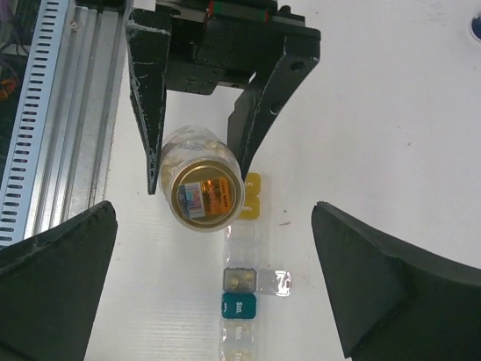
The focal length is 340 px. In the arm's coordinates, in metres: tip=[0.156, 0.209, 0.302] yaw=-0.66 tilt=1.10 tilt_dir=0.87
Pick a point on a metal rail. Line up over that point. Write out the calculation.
Metal rail: at (47, 87)
Going straight down, the gripper lands at: (210, 214)
Gap right in the image ≈ -0.201 m
Gap up in the image ≈ 0.187 m
Image right, in the arm's axes = (cos(yaw), sin(yaw)) = (cos(-0.66), sin(-0.66)) = (0.790, -0.613)
Image up, in the arm's axes = (-sin(yaw), cos(yaw)) = (0.613, 0.790)
Move = gap right × image right + gap up × image up = -0.201 × (0.790, -0.613) + 0.187 × (0.613, 0.790) = (-0.044, 0.271) m
New position = tip + move = (0.156, 0.209) + (-0.044, 0.271) = (0.112, 0.480) m
Distance to move = √((-0.044)² + 0.271²) = 0.275 m
Already lined up (within 0.02 m)? 0.275 ≥ 0.02, so no
